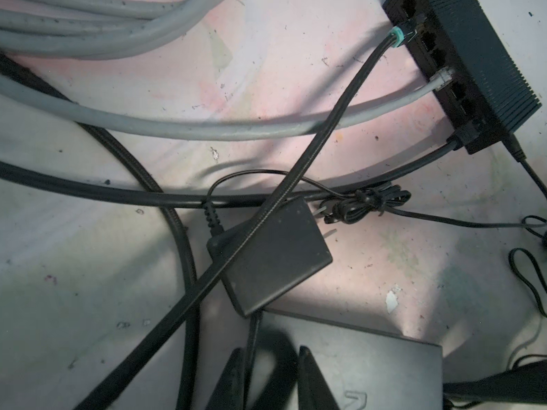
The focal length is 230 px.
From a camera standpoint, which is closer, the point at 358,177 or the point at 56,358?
the point at 56,358

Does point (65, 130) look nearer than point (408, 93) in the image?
Yes

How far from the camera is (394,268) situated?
0.507 ft

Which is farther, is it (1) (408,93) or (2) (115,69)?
(1) (408,93)

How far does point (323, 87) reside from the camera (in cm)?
16.8

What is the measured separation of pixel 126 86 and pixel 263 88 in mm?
75

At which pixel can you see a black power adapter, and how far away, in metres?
[270, 256], 0.101 metres

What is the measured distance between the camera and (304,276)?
0.338ft

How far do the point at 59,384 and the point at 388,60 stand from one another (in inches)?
10.81

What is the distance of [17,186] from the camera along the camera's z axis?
0.10 metres

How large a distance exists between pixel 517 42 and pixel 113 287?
1.469ft

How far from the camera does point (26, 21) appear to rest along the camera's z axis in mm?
111

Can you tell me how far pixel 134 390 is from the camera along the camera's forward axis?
0.09 metres

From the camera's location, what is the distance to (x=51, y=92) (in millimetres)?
107

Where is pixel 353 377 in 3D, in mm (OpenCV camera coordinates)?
(35, 71, 98)

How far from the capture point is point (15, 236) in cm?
9.2

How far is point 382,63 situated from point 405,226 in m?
0.12

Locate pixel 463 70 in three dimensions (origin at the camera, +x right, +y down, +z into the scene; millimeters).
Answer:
(146, -96, 189)
